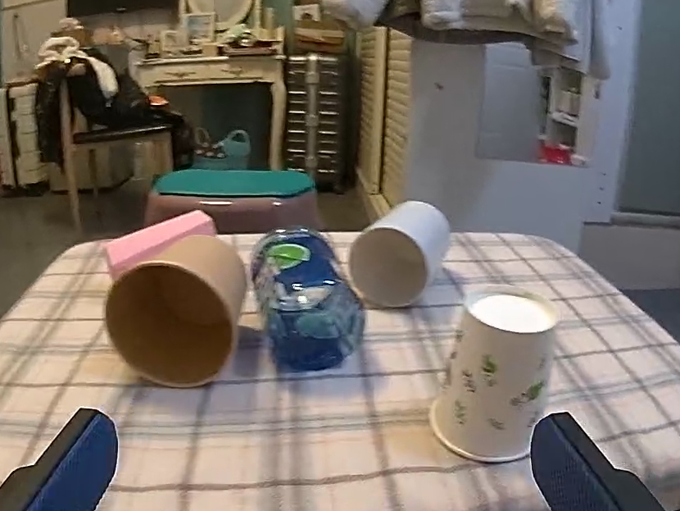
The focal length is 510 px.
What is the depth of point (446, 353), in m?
0.36
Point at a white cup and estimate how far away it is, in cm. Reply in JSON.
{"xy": [489, 403], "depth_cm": 25.0}
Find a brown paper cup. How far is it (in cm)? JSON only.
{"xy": [175, 307], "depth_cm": 38.2}
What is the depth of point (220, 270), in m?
0.33
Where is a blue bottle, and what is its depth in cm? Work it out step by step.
Location: (311, 311)
Edge pixels: (260, 309), (350, 287)
Apparent size = sqrt((350 - 260)**2 + (309 - 287)**2) = 93 px
Physical size ~ 6.0 cm
Depth = focal length * physical size / apparent size = 510 * 6.0 / 93 = 32.9 cm
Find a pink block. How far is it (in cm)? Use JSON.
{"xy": [125, 252], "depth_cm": 40.8}
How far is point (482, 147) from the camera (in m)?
1.44
